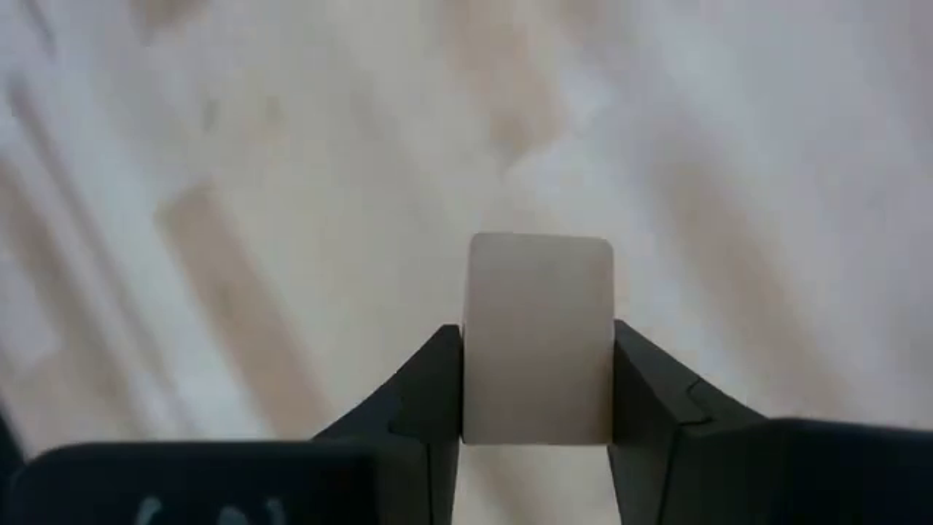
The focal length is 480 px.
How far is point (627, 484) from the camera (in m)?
0.079
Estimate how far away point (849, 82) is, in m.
0.187
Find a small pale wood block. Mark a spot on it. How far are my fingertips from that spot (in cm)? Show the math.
Where the fingertips would meet: at (517, 346), depth ~ 10.9 cm
Small pale wood block: at (540, 314), depth ~ 9.1 cm
Forward = object depth - fingertip depth = 9.1 - 10.9 = -1.8 cm
Right of the fingertips ~ 0.3 cm
Down from the fingertips ~ -0.9 cm
Straight-line distance = sqrt(forward**2 + right**2 + down**2) = sqrt((-1.8)**2 + 0.3**2 + (-0.9)**2) = 2.0 cm
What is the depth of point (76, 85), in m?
0.242
